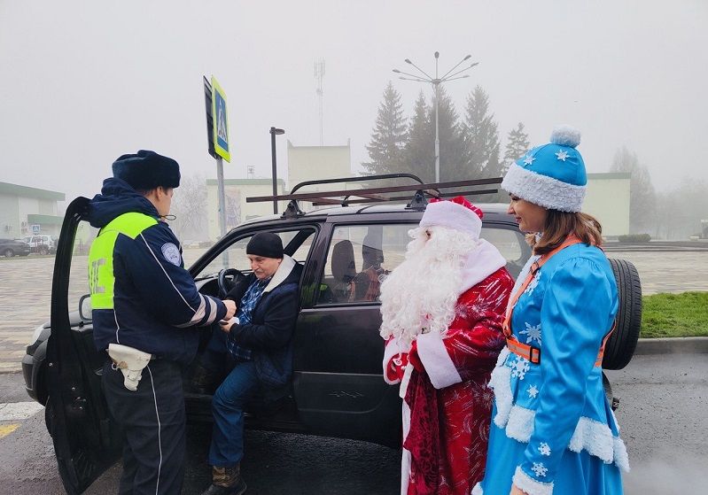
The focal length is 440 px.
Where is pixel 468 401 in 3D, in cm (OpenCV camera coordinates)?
(49, 65, 188)

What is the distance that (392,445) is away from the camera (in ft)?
9.31

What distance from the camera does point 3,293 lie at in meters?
14.0

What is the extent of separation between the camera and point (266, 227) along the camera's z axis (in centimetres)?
318

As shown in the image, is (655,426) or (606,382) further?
(655,426)

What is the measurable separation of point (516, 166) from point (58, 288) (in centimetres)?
237

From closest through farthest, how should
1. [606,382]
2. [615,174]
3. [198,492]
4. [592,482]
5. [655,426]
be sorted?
1. [592,482]
2. [606,382]
3. [198,492]
4. [655,426]
5. [615,174]

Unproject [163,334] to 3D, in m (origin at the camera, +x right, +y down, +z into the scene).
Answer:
(-0.95, 0.43, 2.21)

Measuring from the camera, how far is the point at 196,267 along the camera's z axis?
10.9ft

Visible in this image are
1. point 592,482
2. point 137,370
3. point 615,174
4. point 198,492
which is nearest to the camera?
point 592,482

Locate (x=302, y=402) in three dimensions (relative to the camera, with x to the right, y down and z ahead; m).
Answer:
(-0.33, 0.98, 2.81)

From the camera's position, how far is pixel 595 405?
4.46 ft

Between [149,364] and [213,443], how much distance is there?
940 millimetres

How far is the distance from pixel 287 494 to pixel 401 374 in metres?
1.54

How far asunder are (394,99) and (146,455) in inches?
2263

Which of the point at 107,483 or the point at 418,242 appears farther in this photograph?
the point at 107,483

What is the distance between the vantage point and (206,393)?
3094 millimetres

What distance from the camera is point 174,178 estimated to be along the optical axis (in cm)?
240

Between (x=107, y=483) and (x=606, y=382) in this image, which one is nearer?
(x=606, y=382)

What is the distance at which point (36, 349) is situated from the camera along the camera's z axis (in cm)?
320

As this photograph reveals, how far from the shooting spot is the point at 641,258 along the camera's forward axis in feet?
69.5

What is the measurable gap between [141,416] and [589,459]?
1.96 metres

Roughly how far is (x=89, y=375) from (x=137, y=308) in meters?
0.78
